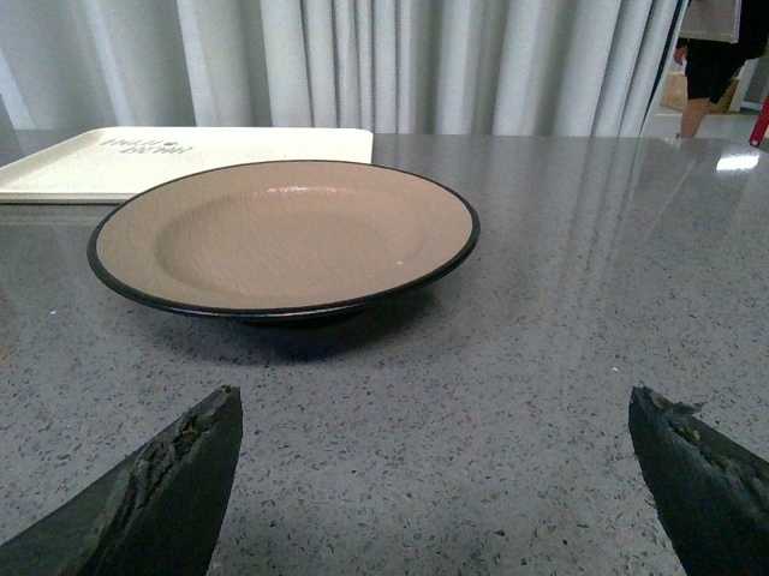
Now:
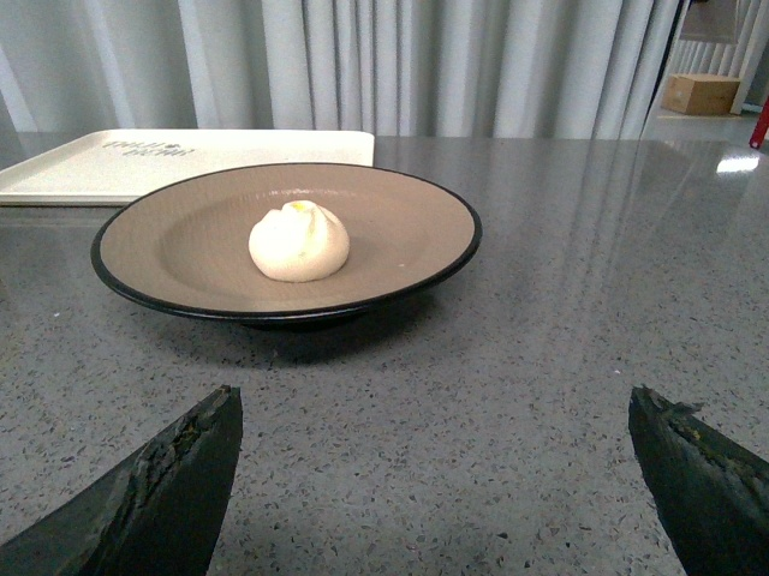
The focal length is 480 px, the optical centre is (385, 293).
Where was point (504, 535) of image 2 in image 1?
[501, 533]
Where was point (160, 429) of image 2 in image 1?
[158, 427]
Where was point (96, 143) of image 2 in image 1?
[94, 141]
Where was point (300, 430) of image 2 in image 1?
[297, 427]
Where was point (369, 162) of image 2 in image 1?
[367, 159]
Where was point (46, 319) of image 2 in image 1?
[42, 317]
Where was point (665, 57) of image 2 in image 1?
[664, 54]
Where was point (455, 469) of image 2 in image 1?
[452, 467]
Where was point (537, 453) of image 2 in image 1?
[535, 450]
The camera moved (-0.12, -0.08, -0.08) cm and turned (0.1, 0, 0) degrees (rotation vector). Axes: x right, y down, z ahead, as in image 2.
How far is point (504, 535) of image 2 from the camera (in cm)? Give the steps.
Match in image 1: (501, 533)
Lens distortion: small
Without the rotation = (501, 533) rotated by (-0.1, 0, 0) degrees = (501, 534)
Parallax in x = 501 - 504 = -3 px, too small to triangulate
Depth: about 16.7 cm
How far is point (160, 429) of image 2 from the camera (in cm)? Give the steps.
Match in image 1: (158, 427)
Lens distortion: small
Without the rotation = (158, 427) rotated by (-0.1, 0, 0) degrees = (158, 428)
Parallax in x = 158 - 160 = -2 px, too small to triangulate
Depth: about 20.8 cm
